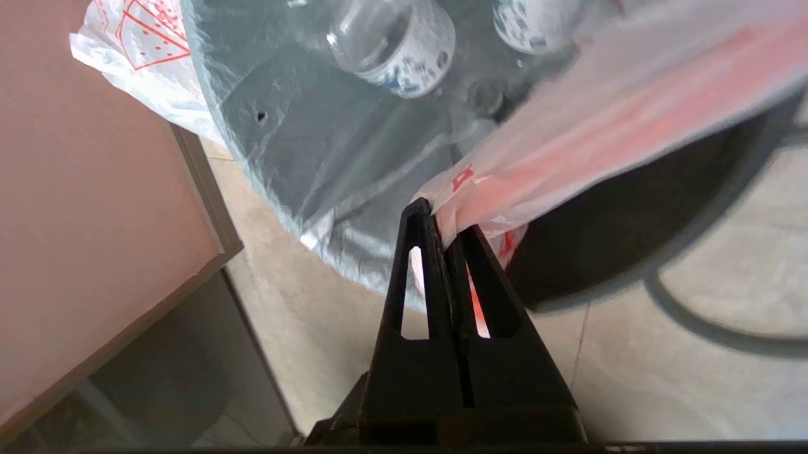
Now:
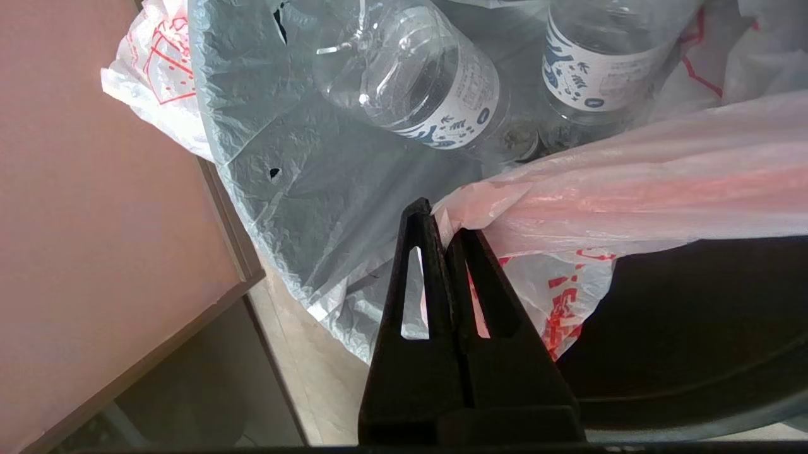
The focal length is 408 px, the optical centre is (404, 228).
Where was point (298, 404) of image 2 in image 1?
[279, 377]
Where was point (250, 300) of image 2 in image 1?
[229, 273]
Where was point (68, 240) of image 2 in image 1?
[45, 208]
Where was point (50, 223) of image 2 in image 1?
[26, 190]
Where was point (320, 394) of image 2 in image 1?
[301, 364]
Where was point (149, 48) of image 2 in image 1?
[120, 12]
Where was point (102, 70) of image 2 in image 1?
[71, 36]
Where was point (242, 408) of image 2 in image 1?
[223, 384]
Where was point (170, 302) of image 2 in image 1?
[150, 273]
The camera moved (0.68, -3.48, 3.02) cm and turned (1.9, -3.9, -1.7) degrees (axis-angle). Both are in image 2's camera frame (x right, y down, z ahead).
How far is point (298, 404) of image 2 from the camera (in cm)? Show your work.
In image 1: (279, 377)
Lens distortion: small
Corrected for the turn = (279, 377) rotated by (-1.9, 3.9, 1.7) degrees = (303, 386)
Parallax in y = 386 - 404 = -18 px
Pixels from centre = 386 - 228 = 158 px
Depth = (focal length * move down - pixels from centre * move ahead) / parallax = (408 * (-3.48) - 158 * 3.02) / (-18) = (-1419.84 - 477.16) / (-18) = -1897 / (-18) = 105.4 cm
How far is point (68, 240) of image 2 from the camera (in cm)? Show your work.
In image 1: (45, 208)
Lens distortion: small
Corrected for the turn = (45, 208) rotated by (-1.9, 3.9, 1.7) degrees = (93, 213)
Parallax in y = 213 - 240 = -27 px
Pixels from centre = 213 - 228 = -15 px
Depth = (focal length * move down - pixels from centre * move ahead) / parallax = (408 * (-3.48) - (-15) * 3.02) / (-27) = (-1419.84 - (-45.3)) / (-27) = -1374.54 / (-27) = 50.9 cm
